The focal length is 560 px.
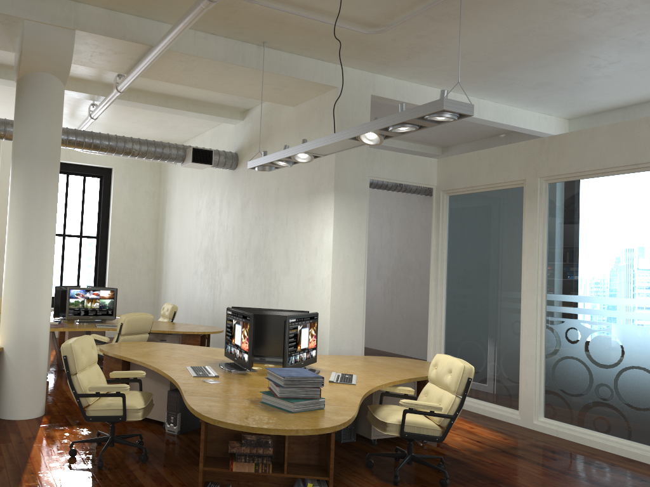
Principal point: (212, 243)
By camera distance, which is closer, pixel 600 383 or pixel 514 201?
pixel 600 383

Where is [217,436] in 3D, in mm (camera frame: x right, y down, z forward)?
(34, 1340, 3901)

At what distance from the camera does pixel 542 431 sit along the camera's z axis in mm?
6408

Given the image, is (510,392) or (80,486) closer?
(80,486)

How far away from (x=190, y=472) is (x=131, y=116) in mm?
7302

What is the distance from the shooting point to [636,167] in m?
5.72

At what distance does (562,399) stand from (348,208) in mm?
3252

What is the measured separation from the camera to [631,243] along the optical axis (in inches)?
227

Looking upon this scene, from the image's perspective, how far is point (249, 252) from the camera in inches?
367

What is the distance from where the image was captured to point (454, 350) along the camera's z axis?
7693 millimetres

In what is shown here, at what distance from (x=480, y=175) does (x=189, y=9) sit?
14.7 feet

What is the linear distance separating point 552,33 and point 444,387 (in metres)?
4.19

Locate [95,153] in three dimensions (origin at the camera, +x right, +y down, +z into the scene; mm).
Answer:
(-2482, -1905, 11941)

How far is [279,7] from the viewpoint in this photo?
582 cm

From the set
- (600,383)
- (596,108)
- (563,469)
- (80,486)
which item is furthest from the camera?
(596,108)

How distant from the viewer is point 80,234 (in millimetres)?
13122

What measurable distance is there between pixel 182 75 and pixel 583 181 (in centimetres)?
483

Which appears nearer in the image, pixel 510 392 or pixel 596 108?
pixel 510 392

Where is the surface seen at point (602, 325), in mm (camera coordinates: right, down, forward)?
(4136, 871, 5967)

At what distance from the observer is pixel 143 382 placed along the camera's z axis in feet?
19.7

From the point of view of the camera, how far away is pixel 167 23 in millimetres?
6384

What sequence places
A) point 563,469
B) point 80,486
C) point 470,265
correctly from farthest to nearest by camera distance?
point 470,265 > point 563,469 > point 80,486

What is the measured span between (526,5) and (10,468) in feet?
21.0
